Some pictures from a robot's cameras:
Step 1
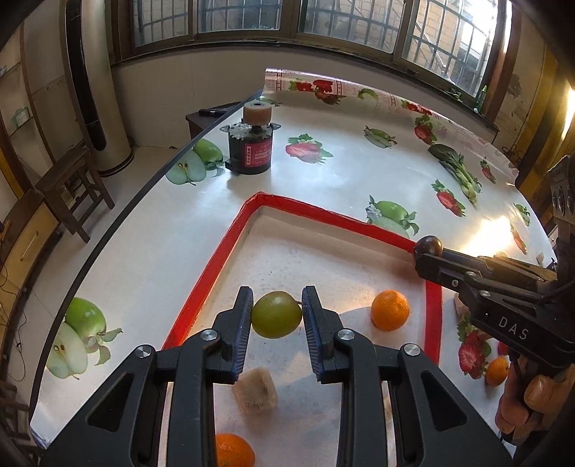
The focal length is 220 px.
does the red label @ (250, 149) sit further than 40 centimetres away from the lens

no

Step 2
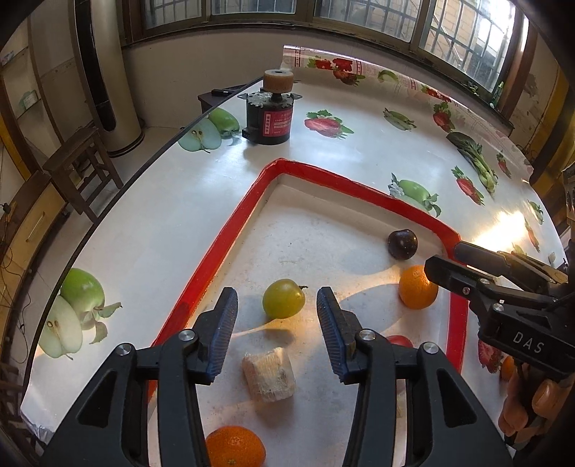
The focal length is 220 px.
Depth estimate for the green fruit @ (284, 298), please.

13.4 centimetres

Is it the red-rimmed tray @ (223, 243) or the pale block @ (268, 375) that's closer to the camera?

the pale block

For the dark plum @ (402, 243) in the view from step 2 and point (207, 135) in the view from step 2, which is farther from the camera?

point (207, 135) in the view from step 2

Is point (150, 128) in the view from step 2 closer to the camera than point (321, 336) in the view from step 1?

no

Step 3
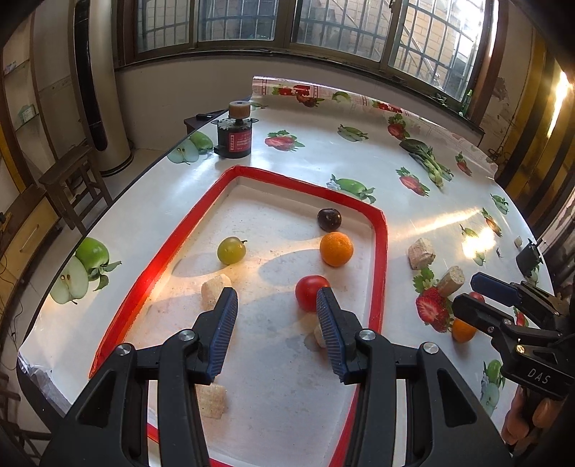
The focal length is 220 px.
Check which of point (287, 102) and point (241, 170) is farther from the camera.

point (287, 102)

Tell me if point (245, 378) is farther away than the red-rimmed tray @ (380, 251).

no

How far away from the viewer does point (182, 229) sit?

20.8 centimetres

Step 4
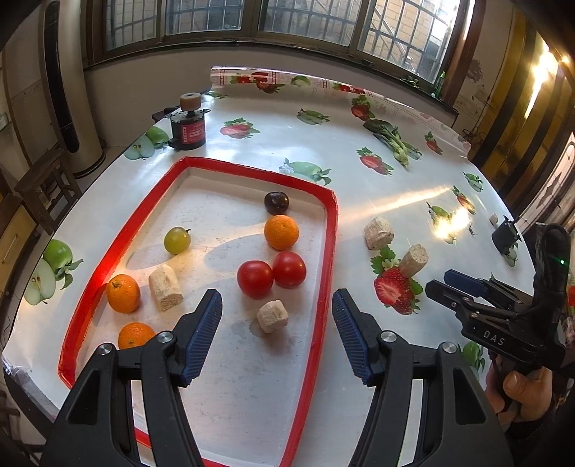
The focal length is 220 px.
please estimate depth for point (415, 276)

23.6 centimetres

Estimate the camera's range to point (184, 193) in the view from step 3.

27.9 centimetres

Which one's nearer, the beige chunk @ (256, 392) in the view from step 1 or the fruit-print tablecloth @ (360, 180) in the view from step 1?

the beige chunk

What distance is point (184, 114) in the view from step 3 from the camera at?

139.6 centimetres

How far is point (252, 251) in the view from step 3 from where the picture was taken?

23.1 centimetres

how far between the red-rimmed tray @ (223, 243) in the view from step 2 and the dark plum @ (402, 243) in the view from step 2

14.4 centimetres

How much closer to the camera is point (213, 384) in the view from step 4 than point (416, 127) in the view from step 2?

21.2 centimetres

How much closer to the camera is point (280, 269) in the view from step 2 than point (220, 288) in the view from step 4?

2.8 centimetres

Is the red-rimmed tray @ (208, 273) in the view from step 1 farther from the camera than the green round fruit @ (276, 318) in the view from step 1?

yes

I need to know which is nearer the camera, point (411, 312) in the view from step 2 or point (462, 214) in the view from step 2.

point (411, 312) in the view from step 2

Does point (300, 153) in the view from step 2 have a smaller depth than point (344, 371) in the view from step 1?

no

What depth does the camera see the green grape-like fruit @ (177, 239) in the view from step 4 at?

19.8 centimetres

